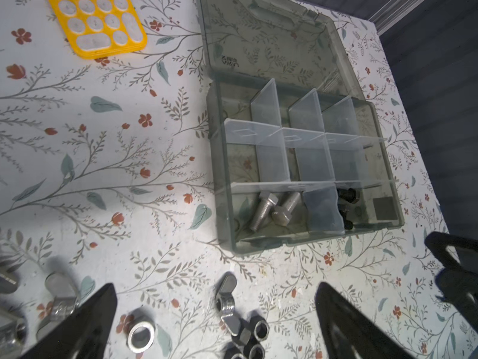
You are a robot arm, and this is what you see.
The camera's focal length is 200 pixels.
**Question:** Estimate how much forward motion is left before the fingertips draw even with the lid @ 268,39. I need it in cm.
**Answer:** 35 centimetres

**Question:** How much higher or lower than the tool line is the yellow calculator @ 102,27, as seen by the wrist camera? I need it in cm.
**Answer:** up 13 centimetres

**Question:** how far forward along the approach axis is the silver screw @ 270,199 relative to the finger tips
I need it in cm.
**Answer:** 15 centimetres

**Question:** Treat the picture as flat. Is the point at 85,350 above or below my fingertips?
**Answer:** below

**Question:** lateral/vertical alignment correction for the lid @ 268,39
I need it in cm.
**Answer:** right 10 centimetres, then up 13 centimetres

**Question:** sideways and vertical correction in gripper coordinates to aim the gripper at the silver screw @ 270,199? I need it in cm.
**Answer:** right 7 centimetres, then down 5 centimetres

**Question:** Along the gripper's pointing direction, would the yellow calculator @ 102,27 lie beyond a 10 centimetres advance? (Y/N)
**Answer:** Y

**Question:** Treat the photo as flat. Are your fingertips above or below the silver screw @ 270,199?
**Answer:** below

